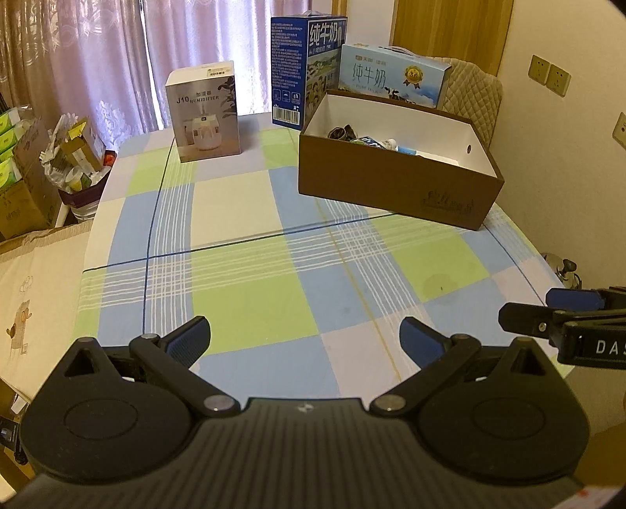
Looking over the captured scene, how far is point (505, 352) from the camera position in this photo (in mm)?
72

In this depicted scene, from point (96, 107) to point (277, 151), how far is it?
4.377 feet

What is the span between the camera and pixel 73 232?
0.791m

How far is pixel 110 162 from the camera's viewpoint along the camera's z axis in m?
0.979

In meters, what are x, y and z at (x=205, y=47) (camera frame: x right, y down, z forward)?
(-0.511, -1.026, 1.172)

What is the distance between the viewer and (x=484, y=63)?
0.748 metres

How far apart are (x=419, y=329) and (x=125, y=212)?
53.3 cm

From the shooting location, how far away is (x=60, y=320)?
57.7 centimetres

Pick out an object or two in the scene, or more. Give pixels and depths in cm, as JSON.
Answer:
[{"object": "humidifier carton", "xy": [205, 114], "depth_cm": 50.2}, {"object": "brown box", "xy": [395, 188], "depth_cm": 45.4}, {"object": "checked tabletop", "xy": [250, 298], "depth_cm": 37.3}]

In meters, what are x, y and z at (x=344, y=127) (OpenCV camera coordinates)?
(0.091, -0.284, 0.637)

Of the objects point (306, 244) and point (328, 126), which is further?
point (328, 126)

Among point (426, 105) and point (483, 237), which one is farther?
point (426, 105)

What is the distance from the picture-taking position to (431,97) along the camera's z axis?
0.588 m

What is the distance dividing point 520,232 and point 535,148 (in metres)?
0.571

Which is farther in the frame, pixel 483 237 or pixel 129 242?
pixel 483 237

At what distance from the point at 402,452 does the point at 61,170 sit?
1.286 meters

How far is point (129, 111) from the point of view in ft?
4.167

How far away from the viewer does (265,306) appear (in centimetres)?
36.5
